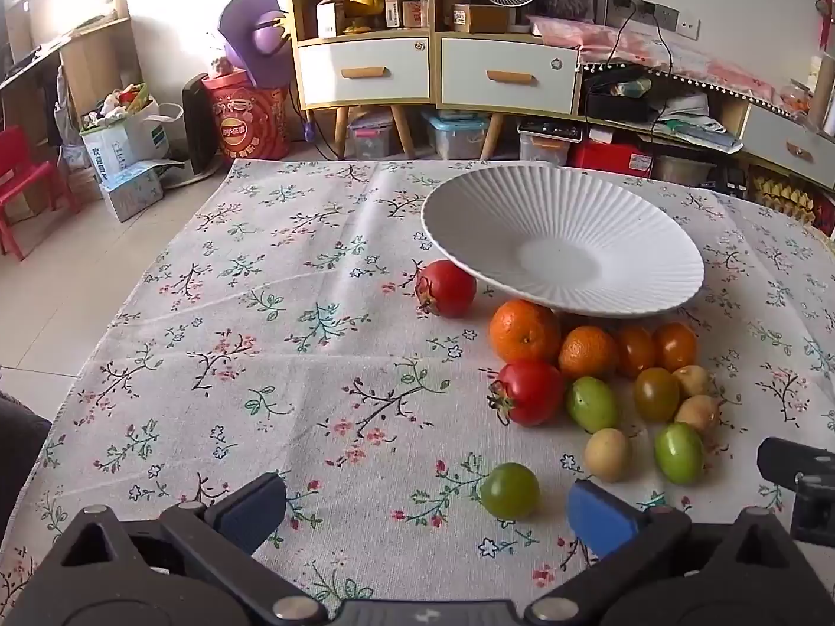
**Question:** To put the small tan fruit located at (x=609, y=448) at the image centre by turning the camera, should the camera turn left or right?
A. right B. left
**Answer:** A.

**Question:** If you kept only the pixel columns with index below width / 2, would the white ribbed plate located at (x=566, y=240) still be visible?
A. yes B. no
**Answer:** B.

